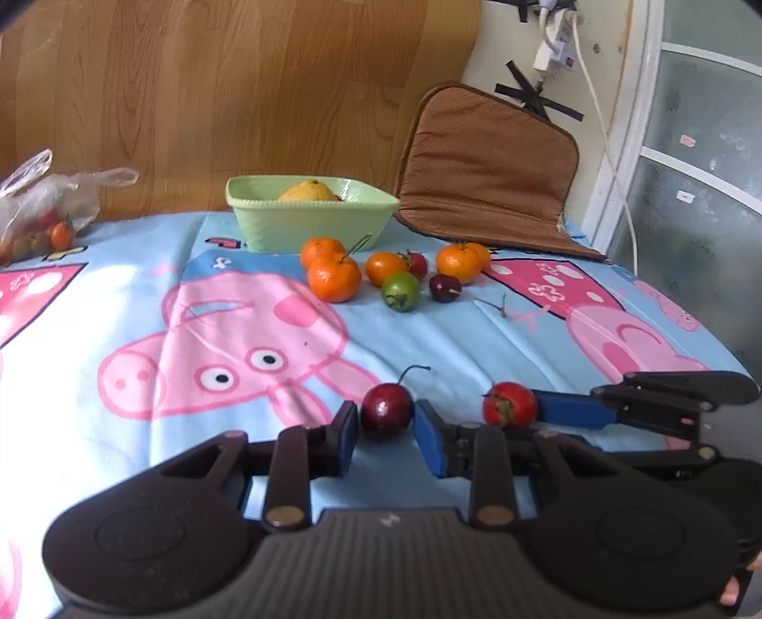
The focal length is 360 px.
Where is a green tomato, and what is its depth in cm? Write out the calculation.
Location: (401, 291)
Edges: (386, 280), (418, 304)
Size in the image = √((418 − 386)² + (304 − 280)²) = 40 px
Physical size ≈ 2.8 cm
Distance from the camera = focal length × physical size ÷ size in the image = 360 × 2.8 ÷ 40 = 25.2 cm
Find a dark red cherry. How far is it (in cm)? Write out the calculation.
Location: (387, 412)
Edges: (369, 391), (413, 407)
Size in the image = √((413 − 369)² + (407 − 391)²) = 47 px
Physical size ≈ 2.0 cm
Distance from the camera = focal length × physical size ÷ size in the image = 360 × 2.0 ÷ 47 = 15.3 cm
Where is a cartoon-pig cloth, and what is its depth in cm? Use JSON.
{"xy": [143, 310], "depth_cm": 19.9}
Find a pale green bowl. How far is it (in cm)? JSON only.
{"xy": [310, 224], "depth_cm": 30.0}
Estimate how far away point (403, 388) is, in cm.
14.8
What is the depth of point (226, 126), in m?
0.382
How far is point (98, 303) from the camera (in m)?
0.194
